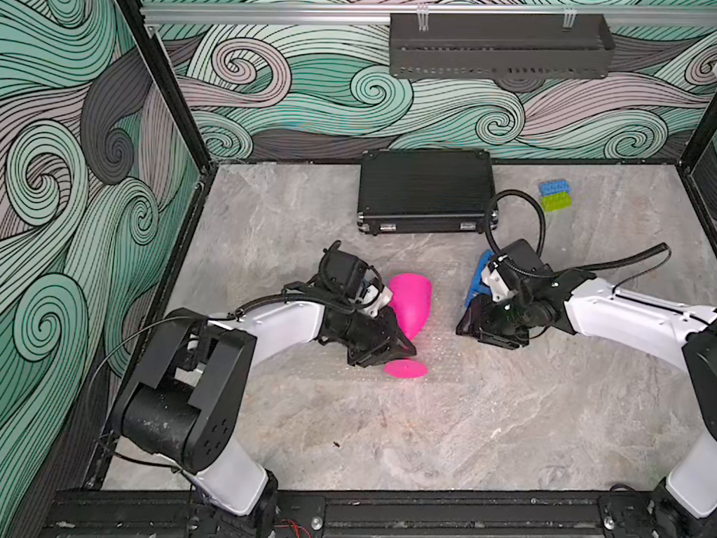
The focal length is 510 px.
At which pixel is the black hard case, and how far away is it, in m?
(436, 182), 1.203 m
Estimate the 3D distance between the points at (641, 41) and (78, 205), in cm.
108.6
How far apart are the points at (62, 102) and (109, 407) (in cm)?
53.3
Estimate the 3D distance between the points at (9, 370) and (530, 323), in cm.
73.2
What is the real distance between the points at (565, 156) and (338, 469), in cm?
86.6
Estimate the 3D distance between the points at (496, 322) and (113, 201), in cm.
72.1
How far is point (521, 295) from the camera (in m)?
0.765
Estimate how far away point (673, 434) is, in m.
0.835
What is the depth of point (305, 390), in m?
0.885
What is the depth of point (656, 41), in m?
1.040
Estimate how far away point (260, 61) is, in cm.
108.0
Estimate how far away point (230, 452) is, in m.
0.554
